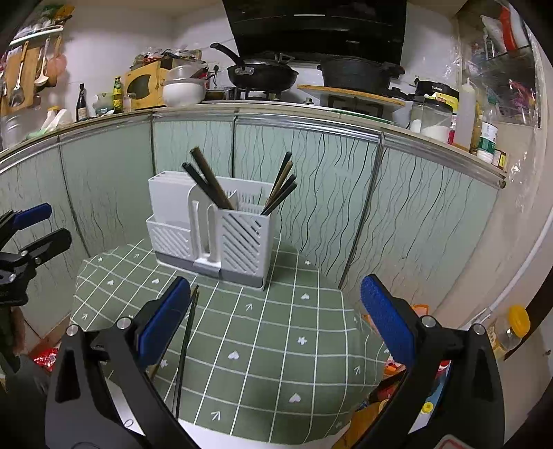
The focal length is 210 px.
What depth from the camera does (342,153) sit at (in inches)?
21.42

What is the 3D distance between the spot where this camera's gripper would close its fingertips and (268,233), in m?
0.191

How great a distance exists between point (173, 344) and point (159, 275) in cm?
16.4

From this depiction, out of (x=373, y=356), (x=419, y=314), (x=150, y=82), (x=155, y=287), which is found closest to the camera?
(x=373, y=356)

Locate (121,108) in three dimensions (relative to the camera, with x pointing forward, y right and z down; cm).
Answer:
(90.9, -93.2, -68.1)

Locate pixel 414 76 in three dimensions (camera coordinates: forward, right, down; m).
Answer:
(0.717, 0.718, -0.739)

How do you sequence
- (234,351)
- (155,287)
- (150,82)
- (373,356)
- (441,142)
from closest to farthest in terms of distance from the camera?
(234,351) < (373,356) < (155,287) < (441,142) < (150,82)

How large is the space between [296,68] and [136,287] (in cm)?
121.6

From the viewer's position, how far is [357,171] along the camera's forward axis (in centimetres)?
54.9

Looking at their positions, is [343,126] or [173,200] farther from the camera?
[343,126]

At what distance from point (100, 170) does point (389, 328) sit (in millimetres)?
924

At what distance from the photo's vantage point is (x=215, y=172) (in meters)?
0.739

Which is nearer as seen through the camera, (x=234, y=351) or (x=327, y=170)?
(x=234, y=351)

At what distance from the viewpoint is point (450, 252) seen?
0.504 meters

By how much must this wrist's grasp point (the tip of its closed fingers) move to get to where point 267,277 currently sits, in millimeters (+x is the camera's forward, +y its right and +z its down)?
(290, -15, 79)

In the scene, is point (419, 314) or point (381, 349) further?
point (419, 314)

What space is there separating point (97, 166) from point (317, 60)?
45.10 inches

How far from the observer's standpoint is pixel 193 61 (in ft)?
3.020

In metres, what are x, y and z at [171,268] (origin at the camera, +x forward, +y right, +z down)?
(0.401, -0.216, 0.100)

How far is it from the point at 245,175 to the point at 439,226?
64.5 cm

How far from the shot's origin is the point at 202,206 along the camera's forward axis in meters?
0.333

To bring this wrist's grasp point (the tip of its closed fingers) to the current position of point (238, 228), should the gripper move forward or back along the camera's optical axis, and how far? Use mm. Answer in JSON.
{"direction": "forward", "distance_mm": 192}

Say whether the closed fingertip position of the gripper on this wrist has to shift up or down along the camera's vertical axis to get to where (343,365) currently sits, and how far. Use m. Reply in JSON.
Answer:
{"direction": "down", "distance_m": 0.182}

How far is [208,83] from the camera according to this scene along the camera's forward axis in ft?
3.805

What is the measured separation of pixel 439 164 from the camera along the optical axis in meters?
0.429

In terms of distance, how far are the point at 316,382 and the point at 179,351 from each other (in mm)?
206

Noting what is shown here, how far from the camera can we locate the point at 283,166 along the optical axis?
26.3cm
